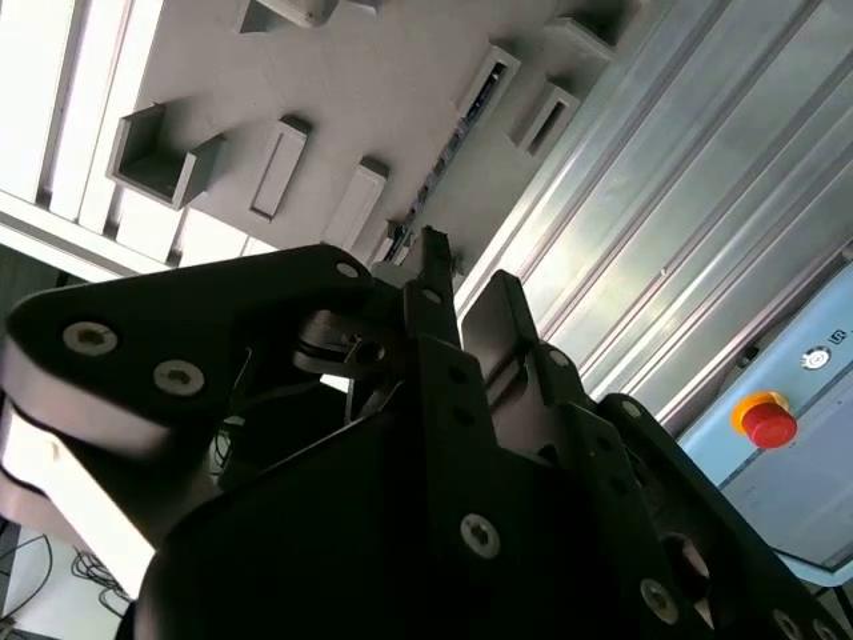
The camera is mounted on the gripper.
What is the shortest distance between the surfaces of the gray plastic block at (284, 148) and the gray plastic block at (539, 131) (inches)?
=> 4
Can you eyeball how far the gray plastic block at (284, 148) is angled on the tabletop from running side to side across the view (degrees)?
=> 62
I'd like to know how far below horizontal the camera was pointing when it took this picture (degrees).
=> 59
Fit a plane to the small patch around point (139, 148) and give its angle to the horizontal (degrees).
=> 87
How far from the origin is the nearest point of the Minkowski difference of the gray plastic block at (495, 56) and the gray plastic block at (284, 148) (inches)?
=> 3
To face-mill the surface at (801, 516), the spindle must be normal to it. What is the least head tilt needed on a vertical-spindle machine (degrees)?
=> 2
